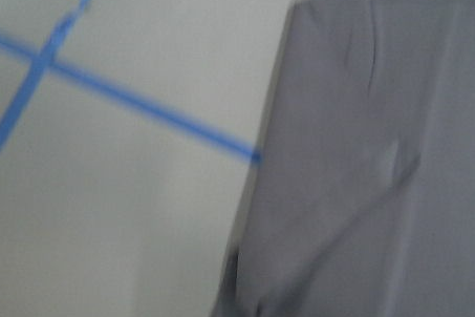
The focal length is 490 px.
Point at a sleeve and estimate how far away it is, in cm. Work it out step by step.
Pixel: (325, 169)
Opposite edges: (263, 144), (406, 175)
Span in the image = sqrt((406 - 263)**2 + (175 - 144)**2) = 146 px
Actual span ~ 10.7 cm
Distance = focal length * actual span / span in the image = 490 * 10.7 / 146 = 35.9 cm
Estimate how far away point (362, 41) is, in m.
0.38
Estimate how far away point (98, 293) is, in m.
0.30
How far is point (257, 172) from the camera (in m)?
0.33
